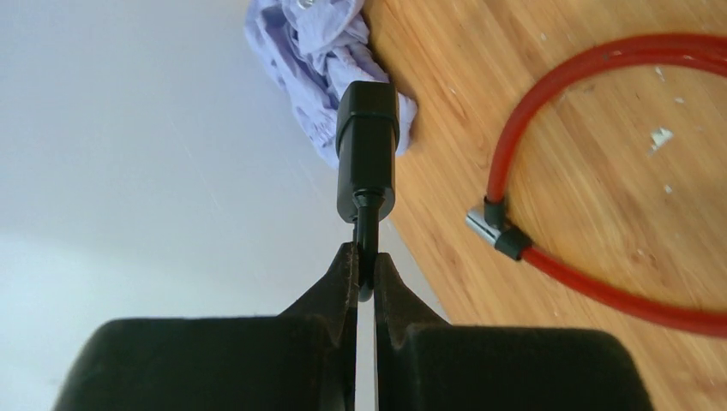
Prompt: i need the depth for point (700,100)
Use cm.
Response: Looks like 15.6 cm.

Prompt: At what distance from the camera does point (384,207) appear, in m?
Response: Depth: 0.152 m.

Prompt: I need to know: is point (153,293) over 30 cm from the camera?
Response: yes

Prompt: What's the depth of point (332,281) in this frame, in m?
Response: 0.104 m, roughly.

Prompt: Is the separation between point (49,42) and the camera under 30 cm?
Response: no

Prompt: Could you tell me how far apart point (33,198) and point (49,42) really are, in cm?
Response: Approximately 25.3 cm.

